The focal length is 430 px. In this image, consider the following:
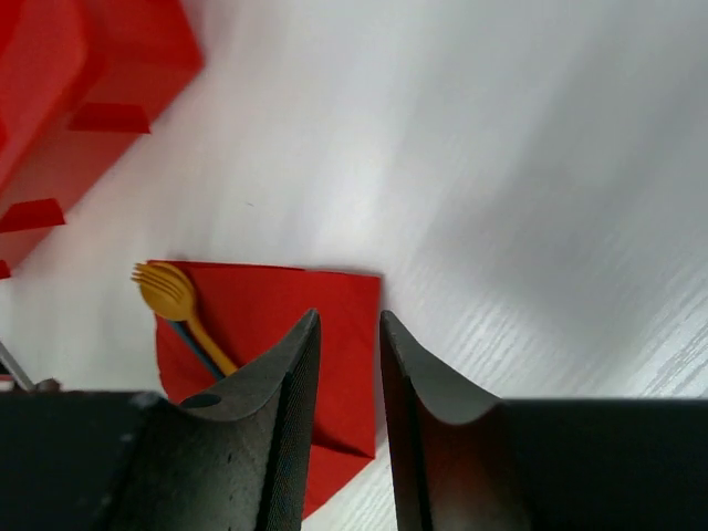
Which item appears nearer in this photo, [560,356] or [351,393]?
[560,356]

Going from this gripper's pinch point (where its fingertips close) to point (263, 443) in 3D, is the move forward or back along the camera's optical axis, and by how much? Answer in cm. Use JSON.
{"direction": "back", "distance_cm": 9.0}

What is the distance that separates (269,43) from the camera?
0.772ft

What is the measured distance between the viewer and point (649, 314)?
0.166 meters

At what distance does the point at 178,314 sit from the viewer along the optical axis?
299mm

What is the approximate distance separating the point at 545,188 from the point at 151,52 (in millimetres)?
200

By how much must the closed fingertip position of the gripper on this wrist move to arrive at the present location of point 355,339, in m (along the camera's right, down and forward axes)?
(0.003, 0.023, 0.090)

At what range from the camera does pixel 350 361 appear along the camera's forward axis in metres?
0.245

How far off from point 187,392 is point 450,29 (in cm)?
30.0

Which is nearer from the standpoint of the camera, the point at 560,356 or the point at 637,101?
the point at 637,101

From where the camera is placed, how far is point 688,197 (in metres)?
0.154

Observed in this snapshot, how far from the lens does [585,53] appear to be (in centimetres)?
16.2

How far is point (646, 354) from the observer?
16.9 centimetres

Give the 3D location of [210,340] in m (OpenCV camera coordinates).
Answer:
(-0.099, 0.051, 0.295)

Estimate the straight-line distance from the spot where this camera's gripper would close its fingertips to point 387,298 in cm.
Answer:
8.0

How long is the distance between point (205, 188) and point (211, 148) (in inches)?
1.05

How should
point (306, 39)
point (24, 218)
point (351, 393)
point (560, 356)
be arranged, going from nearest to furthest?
1. point (560, 356)
2. point (306, 39)
3. point (351, 393)
4. point (24, 218)

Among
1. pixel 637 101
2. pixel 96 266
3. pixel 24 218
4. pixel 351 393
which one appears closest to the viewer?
pixel 637 101

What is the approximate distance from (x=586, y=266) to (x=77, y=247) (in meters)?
0.404

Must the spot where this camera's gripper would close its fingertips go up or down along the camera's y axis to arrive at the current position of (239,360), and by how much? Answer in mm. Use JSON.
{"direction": "down", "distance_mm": 47}

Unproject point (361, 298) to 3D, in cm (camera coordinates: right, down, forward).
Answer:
(0.3, 1.8, 23.2)

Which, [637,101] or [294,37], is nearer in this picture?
[637,101]

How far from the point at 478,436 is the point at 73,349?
0.494 m

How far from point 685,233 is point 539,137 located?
0.210ft

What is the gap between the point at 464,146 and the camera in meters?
0.192

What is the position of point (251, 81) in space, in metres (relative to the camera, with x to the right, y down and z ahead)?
(-0.059, -0.105, 0.247)

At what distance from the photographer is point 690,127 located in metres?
0.150
